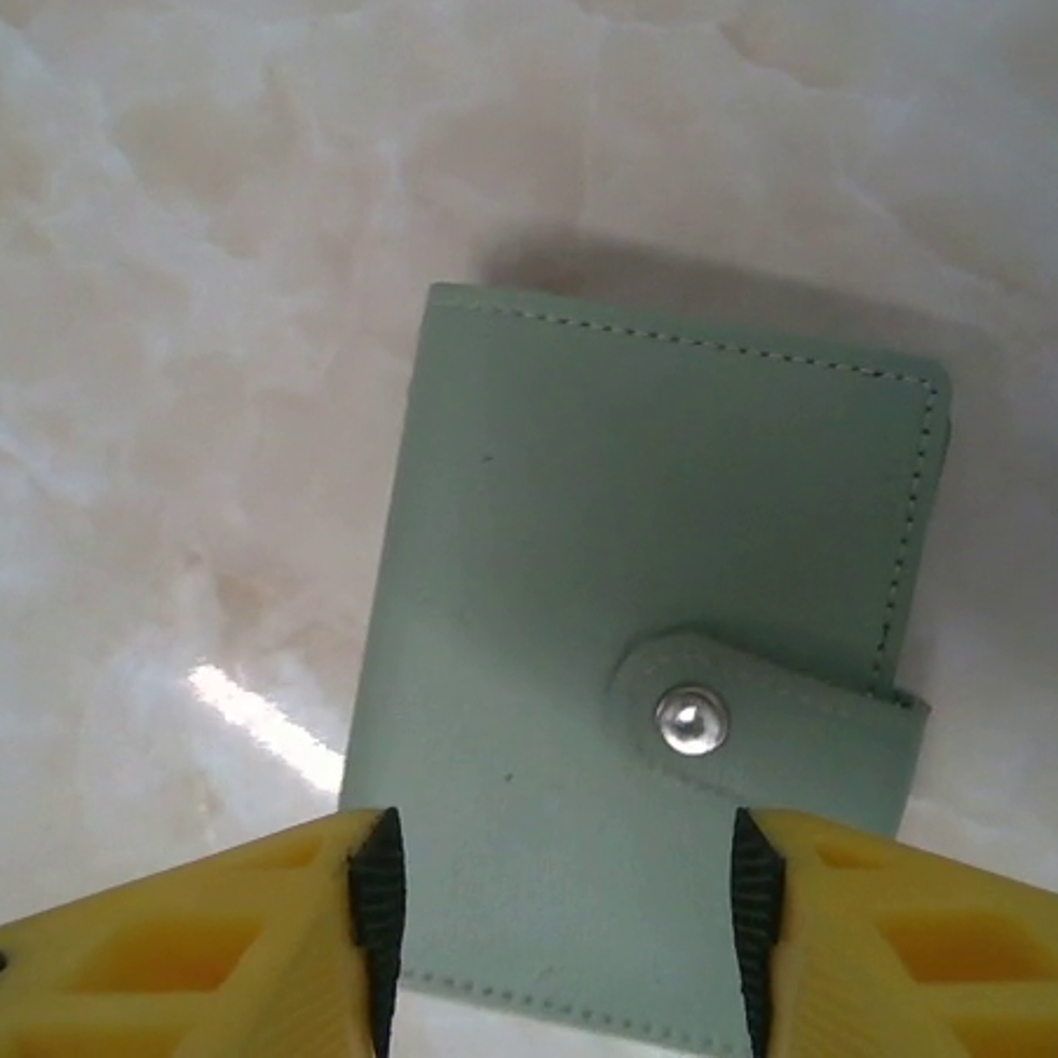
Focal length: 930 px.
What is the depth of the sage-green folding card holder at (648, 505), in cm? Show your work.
Real size ~ 7.8 cm
Edge pixels: (371, 629), (922, 724)
Apparent size = sqrt((922 - 371)**2 + (724 - 629)**2) = 559 px
Distance from the camera = focal length * real size / apparent size = 930 * 7.8 / 559 = 13.0 cm
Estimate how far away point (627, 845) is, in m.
0.13
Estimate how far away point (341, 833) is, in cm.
8.3
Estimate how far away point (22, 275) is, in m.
0.16
